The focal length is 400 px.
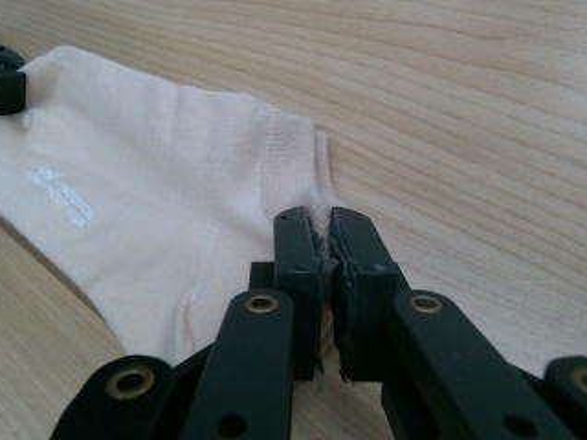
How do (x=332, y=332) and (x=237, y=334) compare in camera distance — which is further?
(x=332, y=332)

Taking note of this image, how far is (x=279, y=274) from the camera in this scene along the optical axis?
77mm

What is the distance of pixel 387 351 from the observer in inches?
3.02

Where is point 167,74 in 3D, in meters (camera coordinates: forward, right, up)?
(0.186, -0.059, 0.069)

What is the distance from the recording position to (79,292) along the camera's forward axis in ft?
0.42

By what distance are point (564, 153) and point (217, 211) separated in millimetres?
111

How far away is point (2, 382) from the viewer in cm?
12.7

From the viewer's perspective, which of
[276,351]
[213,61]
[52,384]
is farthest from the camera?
[213,61]

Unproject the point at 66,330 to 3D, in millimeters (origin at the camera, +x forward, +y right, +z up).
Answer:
(131, -76, -37)

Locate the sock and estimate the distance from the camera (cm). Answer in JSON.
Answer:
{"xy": [138, 220], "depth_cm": 13.8}

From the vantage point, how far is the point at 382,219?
128mm

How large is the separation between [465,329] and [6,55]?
0.697 ft

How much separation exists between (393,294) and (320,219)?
0.115 ft

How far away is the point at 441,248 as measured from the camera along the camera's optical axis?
119 mm

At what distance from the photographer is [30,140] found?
174mm

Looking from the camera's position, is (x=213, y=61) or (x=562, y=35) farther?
(x=213, y=61)

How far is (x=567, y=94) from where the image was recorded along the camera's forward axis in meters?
0.14

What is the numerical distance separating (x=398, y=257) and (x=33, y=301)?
127 millimetres
